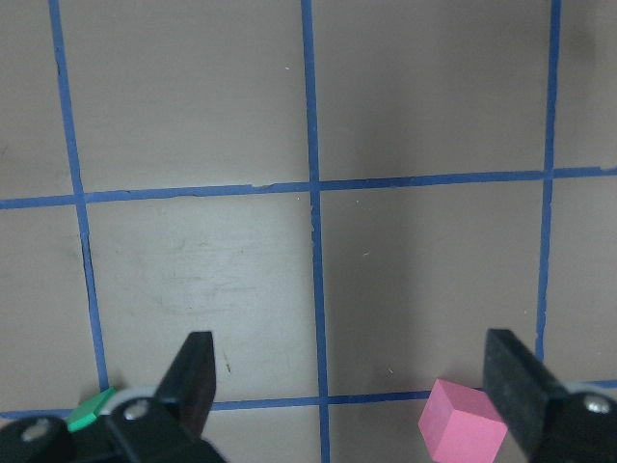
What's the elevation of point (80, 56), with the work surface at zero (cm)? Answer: 0.0 centimetres.
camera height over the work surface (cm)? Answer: 45.8 centimetres.
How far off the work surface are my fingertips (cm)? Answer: 30.8 centimetres.
